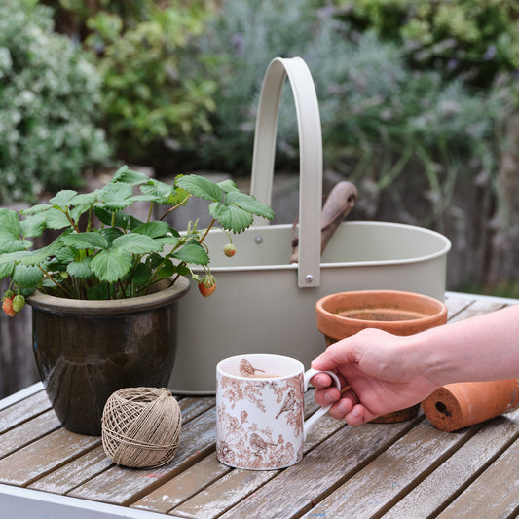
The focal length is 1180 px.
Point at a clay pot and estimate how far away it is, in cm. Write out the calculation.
Pixel: (381, 317)
Edge pixels: (316, 303), (444, 323)
Apparent span = √((444 - 316)² + (323 - 303)²) = 130 px
Real span ≈ 15.4 cm
Depth = focal length · real span / apparent span = 1180 · 15.4 / 130 = 139.8 cm
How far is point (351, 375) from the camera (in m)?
1.318
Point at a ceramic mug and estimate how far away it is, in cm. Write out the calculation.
Pixel: (262, 411)
Edge pixels: (253, 469), (271, 354)
Apparent span = √((271 - 253)² + (469 - 354)²) = 116 px
Real span ≈ 12.2 cm
Depth = focal length · real span / apparent span = 1180 · 12.2 / 116 = 124.1 cm
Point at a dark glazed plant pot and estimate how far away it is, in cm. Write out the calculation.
Pixel: (102, 350)
Edge pixels: (42, 381), (188, 287)
Apparent span = √((188 - 42)² + (381 - 287)²) = 174 px
Real span ≈ 19.0 cm
Depth = focal length · real span / apparent span = 1180 · 19.0 / 174 = 128.9 cm
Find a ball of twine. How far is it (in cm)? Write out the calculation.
Pixel: (141, 426)
Edge pixels: (118, 463), (166, 389)
Apparent span = √((166 - 118)² + (463 - 389)²) = 88 px
Real span ≈ 9.3 cm
Depth = focal length · real span / apparent span = 1180 · 9.3 / 88 = 124.7 cm
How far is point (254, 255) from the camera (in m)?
1.646
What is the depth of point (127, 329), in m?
1.278
